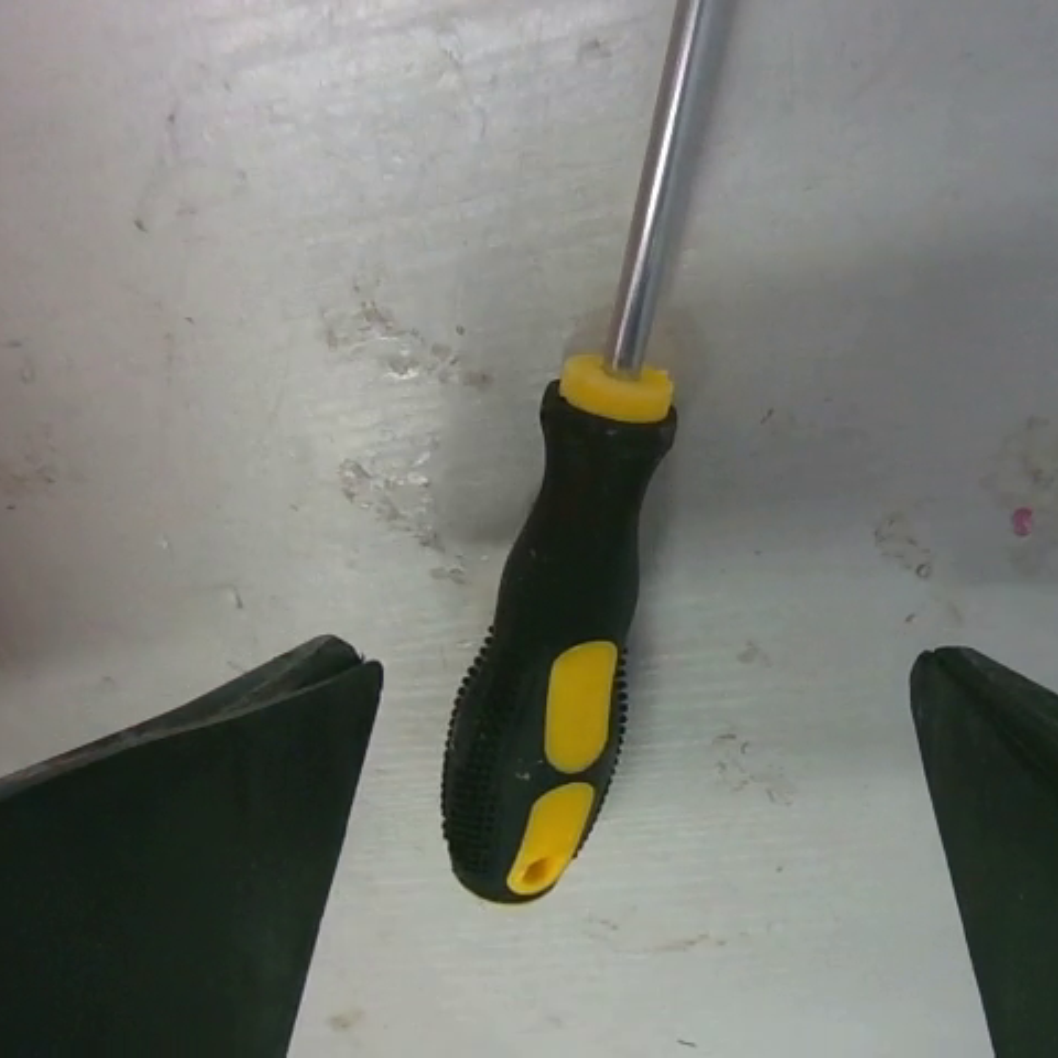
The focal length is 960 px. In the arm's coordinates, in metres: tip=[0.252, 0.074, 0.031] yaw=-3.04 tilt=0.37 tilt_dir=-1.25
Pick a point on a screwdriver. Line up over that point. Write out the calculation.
Screwdriver: pixel (538, 715)
Where the gripper would land: (644, 610)
Error right in the image ≈ -0.015 m
Error up in the image ≈ -0.014 m
Image right, in the arm's axes = (cos(yaw), sin(yaw)) = (cos(-3.04), sin(-3.04)) = (-0.995, -0.101)
Image up, in the arm's axes = (-sin(yaw), cos(yaw)) = (0.101, -0.995)
Move = error right × image right + error up × image up = -0.015 × (-0.995, -0.101) + (-0.014) × (0.101, -0.995) = (0.014, 0.015) m
Target = tip + move = (0.252, 0.074) + (0.014, 0.015) = (0.266, 0.089) m
Length of the move = √(0.014² + 0.015²) = 0.021 m
Lined up already (within 0.02 m)? 0.021 ≥ 0.02, so no
